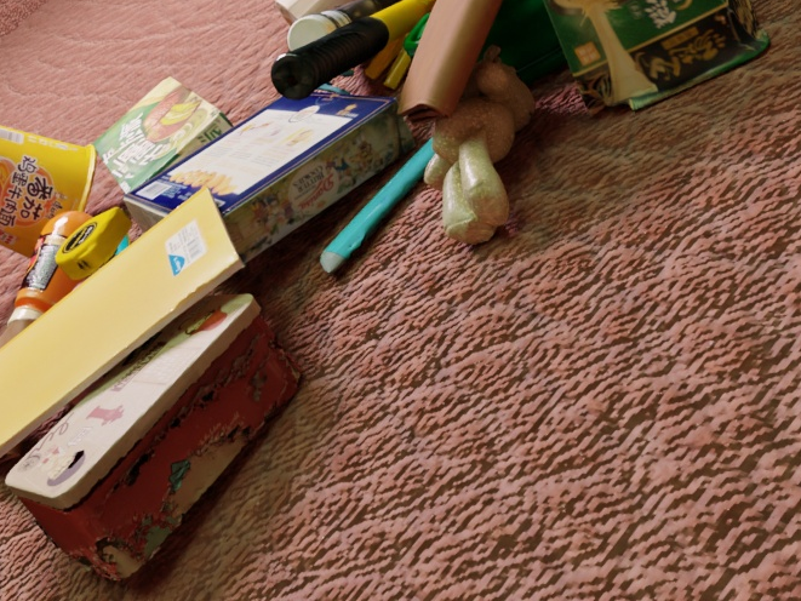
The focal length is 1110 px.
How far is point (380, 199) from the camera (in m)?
0.772
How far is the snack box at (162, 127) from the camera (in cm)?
108.7
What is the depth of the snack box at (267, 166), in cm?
87.4
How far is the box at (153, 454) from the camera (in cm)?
65.7
